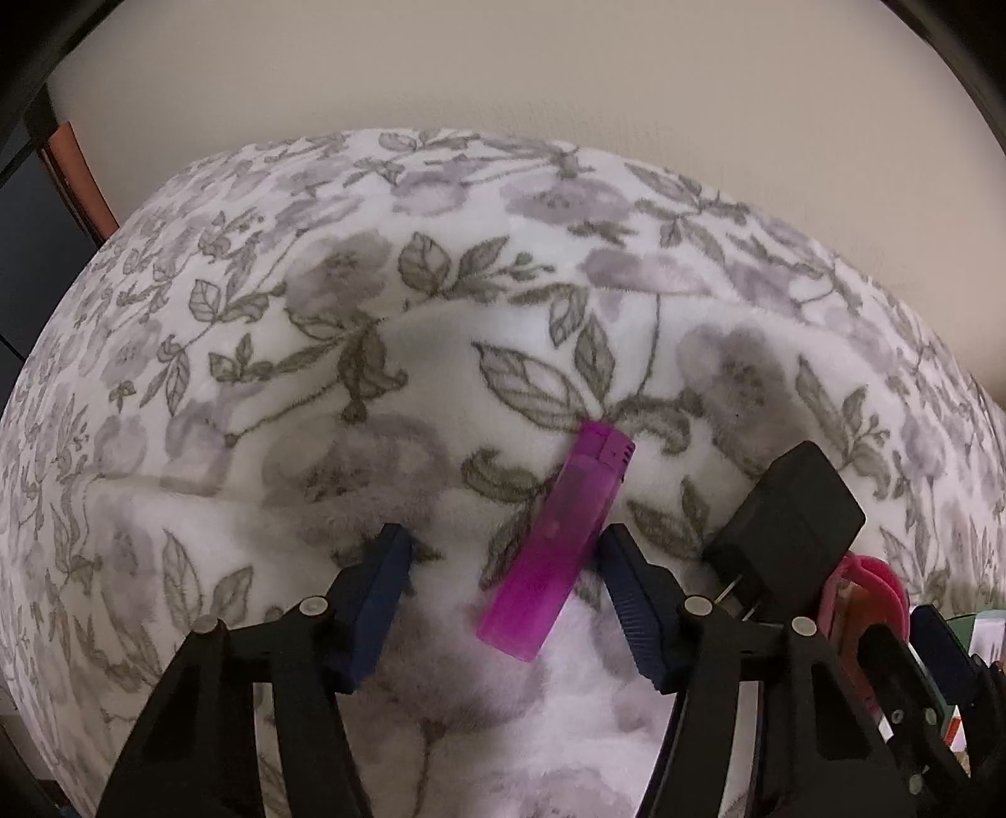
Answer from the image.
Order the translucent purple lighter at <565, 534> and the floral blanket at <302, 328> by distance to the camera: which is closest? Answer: The translucent purple lighter.
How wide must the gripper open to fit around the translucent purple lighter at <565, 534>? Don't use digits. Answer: Two centimetres.
